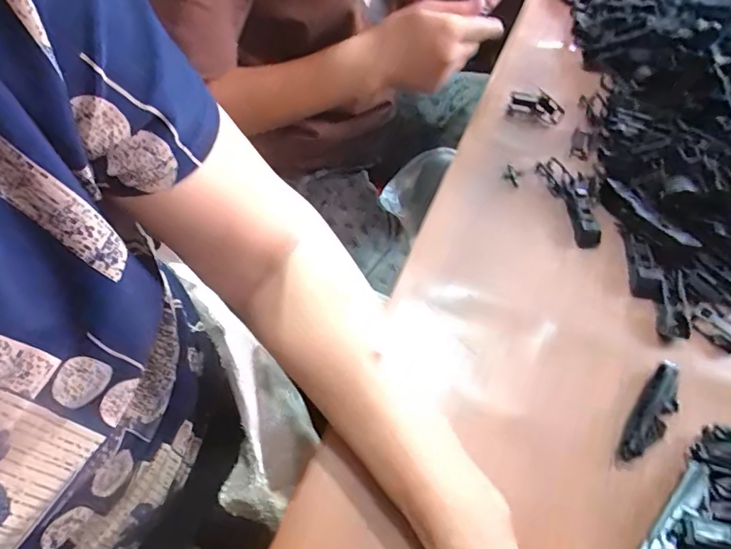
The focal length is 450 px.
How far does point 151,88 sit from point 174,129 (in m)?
0.018

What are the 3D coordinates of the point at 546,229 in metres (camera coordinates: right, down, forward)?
(0.165, -0.041, 0.409)

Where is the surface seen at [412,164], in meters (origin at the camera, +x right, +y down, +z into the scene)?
(0.082, -0.192, 0.785)

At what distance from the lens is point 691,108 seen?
17.46 inches

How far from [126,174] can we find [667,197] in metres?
0.422

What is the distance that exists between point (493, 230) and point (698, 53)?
0.997ft

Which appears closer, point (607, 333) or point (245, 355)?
point (607, 333)

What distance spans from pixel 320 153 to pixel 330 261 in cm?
38.6

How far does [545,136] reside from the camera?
46.8 centimetres

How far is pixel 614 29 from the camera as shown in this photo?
51.3 centimetres

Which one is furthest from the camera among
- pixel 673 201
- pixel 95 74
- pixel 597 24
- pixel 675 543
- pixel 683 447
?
pixel 597 24

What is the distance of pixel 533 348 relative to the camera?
36.3 centimetres

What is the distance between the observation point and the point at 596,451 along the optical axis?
0.313m

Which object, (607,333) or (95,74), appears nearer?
(95,74)

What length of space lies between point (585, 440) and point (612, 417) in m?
0.027

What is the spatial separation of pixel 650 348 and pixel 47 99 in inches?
15.93

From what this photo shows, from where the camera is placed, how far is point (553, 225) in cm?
41.0

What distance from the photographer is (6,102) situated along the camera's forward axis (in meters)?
0.156

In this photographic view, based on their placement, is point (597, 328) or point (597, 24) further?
point (597, 24)

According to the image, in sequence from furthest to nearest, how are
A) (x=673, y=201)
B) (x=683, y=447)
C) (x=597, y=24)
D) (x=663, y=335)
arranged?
(x=597, y=24) > (x=673, y=201) > (x=663, y=335) > (x=683, y=447)

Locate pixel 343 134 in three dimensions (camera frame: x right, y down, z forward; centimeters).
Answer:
(-3.1, -19.8, 63.5)

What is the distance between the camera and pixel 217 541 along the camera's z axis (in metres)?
0.461

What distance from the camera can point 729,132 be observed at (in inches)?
16.13
